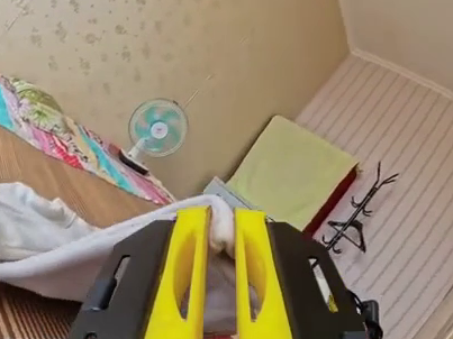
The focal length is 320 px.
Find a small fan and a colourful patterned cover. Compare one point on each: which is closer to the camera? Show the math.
Small fan: at (160, 128), depth: about 204.7 cm
Colourful patterned cover: at (28, 117), depth: about 129.5 cm
Compare the depths: 129.5 < 204.7
Closer to the camera: colourful patterned cover
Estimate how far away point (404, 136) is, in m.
2.91
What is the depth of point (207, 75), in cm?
239.7
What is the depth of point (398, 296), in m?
2.64
